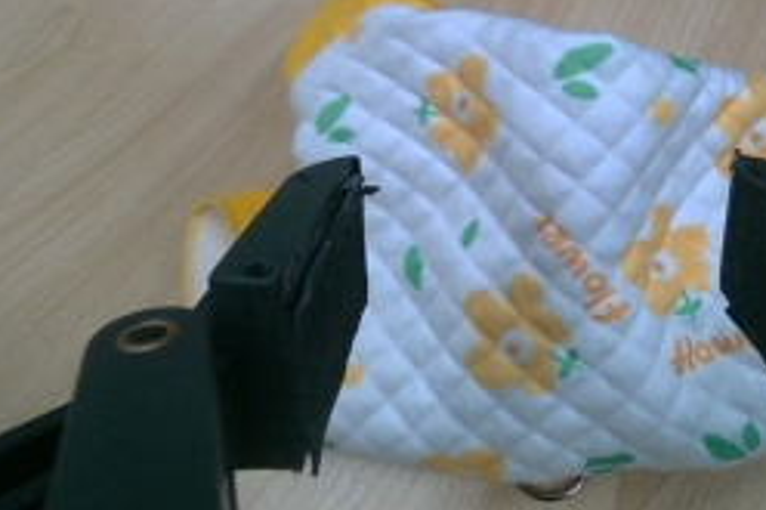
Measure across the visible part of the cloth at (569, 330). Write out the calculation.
Real size ≈ 11.8 cm
Opposite edges: (537, 488), (629, 43)
Size in the image = sqrt((629 - 537)^2 + (488 - 43)^2) = 454 px
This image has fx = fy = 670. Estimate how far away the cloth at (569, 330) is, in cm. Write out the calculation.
Depth = focal length * real size / size in the image = 670 * 11.8 / 454 = 17.4 cm
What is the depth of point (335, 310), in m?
0.085
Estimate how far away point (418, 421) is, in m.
0.177
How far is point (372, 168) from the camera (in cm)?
19.4
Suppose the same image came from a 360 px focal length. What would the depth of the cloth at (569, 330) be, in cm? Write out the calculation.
Depth = focal length * real size / size in the image = 360 * 11.8 / 454 = 9.4 cm
